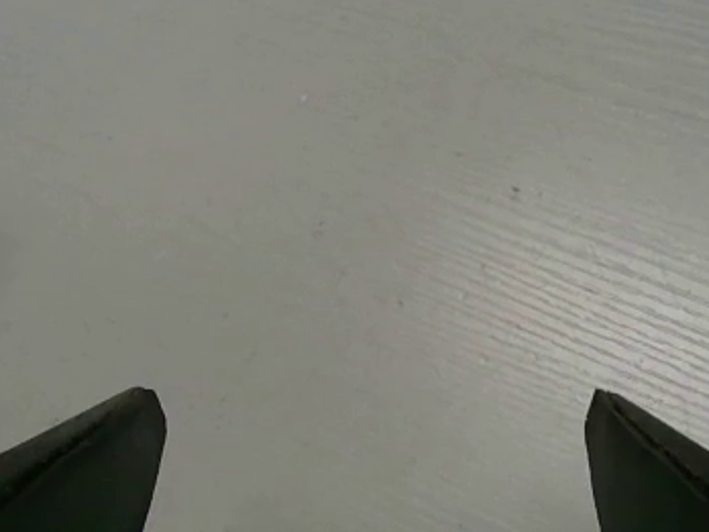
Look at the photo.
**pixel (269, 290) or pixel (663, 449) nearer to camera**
Pixel (663, 449).

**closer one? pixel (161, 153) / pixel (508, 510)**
Pixel (508, 510).

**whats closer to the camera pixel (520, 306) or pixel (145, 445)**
Pixel (145, 445).

